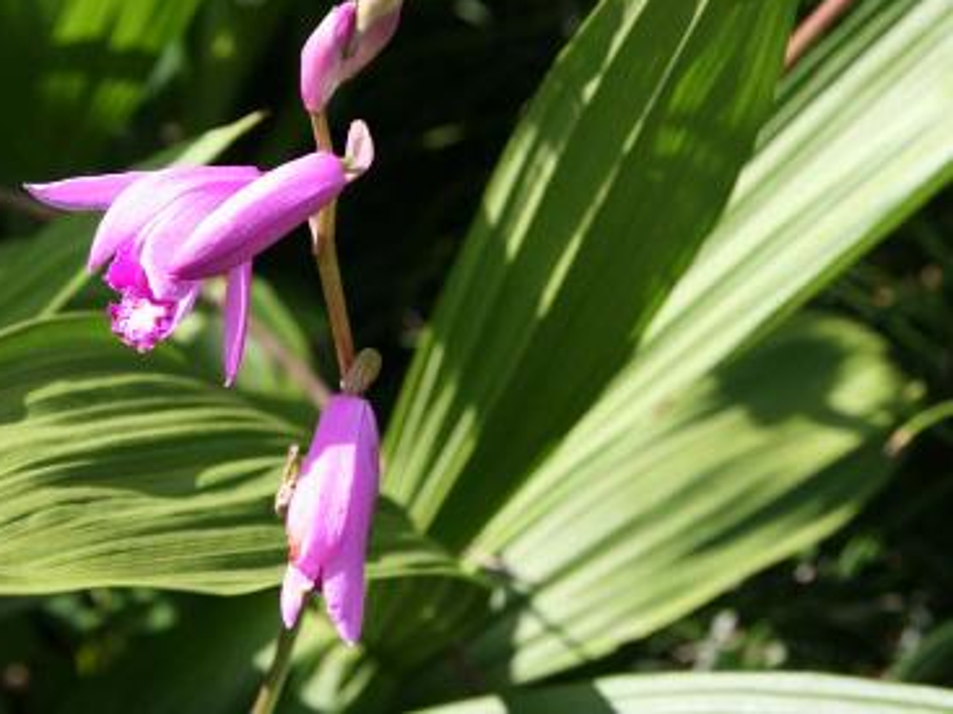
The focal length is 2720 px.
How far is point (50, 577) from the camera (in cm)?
39.6
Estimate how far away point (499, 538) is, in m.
0.512
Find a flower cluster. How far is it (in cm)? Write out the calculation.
Pixel: (224, 245)
Edges: (297, 619), (312, 32)
Apparent size = √((312 - 297)² + (619 - 32)²) = 587 px
Actual size ≈ 8.4 cm
Depth = focal length × actual size / apparent size = 2720 × 8.4 / 587 = 38.9 cm
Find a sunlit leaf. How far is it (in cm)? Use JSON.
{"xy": [53, 479], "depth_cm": 40.9}
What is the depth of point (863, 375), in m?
0.538
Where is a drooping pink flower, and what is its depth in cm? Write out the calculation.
Pixel: (193, 234)
Edges: (89, 271), (370, 159)
Apparent size = √((370 - 89)² + (271 - 159)²) = 302 px
Actual size ≈ 4.3 cm
Depth = focal length × actual size / apparent size = 2720 × 4.3 / 302 = 38.7 cm
